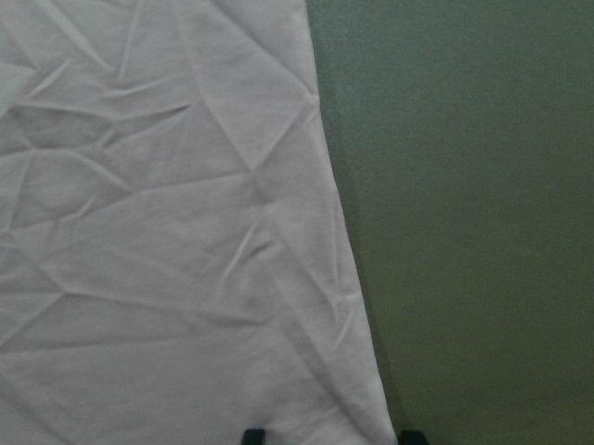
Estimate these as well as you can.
| spatial distance the spot at pixel (x=353, y=191) to the spot at pixel (x=78, y=114) (cm) | 9.9 |
| the spot at pixel (x=347, y=91) distance from lens (cm) | 15.5 |
| estimated depth of the spot at pixel (x=268, y=394) (cm) | 14.4 |
| camera range to the spot at pixel (x=353, y=191) (cm) | 15.2 |
| the spot at pixel (x=78, y=114) distance from viewpoint (cm) | 14.8 |
| the spot at pixel (x=42, y=59) camera distance (cm) | 14.7 |
